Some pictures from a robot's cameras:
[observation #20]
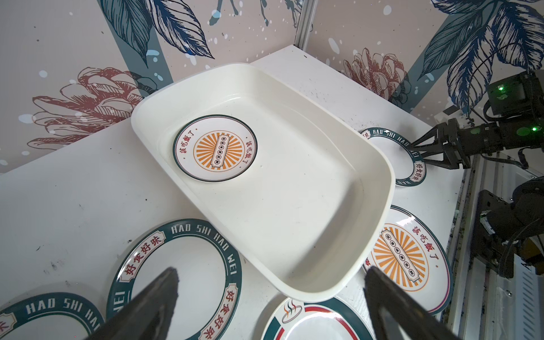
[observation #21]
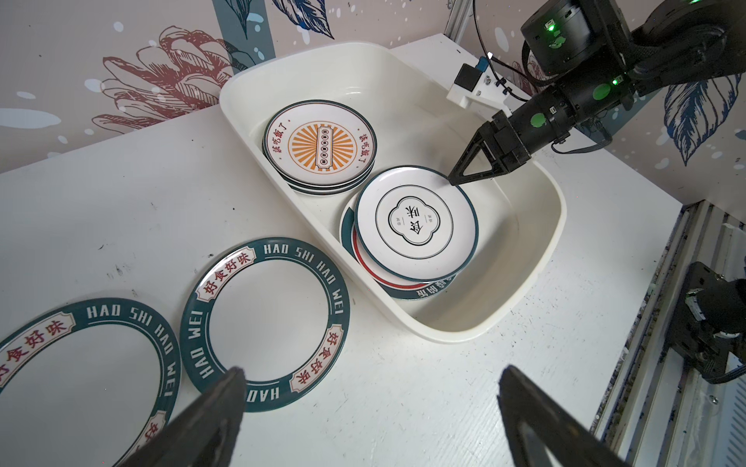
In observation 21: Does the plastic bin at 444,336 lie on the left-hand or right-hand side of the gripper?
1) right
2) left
1

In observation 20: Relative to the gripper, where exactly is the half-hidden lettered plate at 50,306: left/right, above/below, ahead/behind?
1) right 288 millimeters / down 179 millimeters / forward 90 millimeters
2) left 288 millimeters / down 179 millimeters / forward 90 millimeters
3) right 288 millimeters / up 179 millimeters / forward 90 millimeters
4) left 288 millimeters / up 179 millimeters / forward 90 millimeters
2

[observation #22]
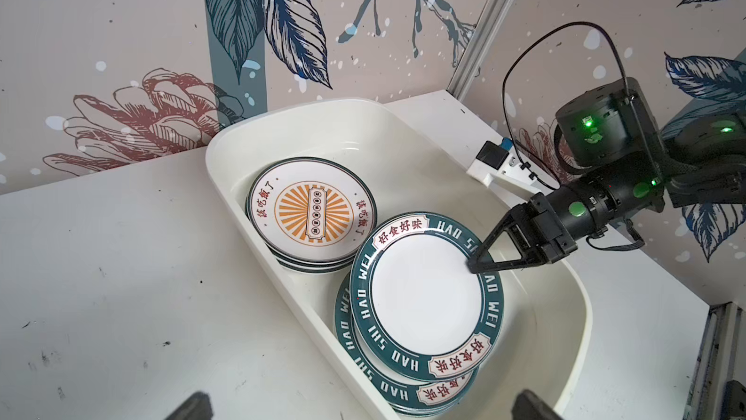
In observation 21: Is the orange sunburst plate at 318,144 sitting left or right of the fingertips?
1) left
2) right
1

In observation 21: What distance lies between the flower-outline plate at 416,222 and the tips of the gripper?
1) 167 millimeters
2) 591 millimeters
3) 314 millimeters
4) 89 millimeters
3

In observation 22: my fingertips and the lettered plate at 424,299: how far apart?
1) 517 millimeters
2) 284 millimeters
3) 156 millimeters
2

